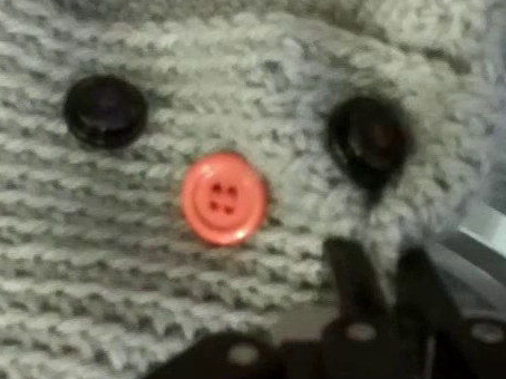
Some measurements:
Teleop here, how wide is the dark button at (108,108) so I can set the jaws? The physical width of the dark button at (108,108) comes out to 1.7 centimetres.
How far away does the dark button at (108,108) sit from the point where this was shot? In this image, the depth of the dark button at (108,108) is roughly 16.8 centimetres.
